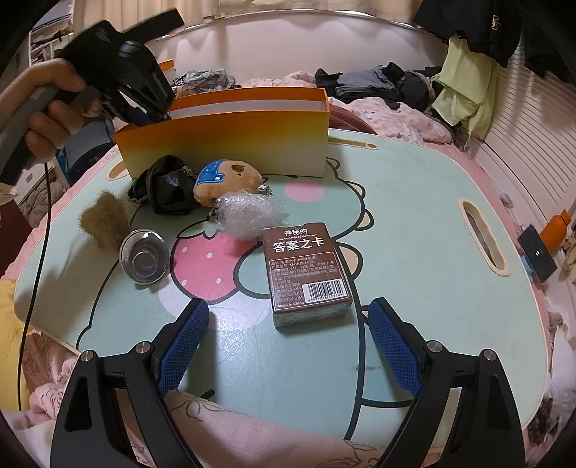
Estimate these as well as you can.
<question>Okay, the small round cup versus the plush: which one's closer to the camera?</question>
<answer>the small round cup</answer>
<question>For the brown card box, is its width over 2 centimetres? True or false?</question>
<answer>true</answer>
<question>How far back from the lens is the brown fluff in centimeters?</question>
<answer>12 centimetres</answer>
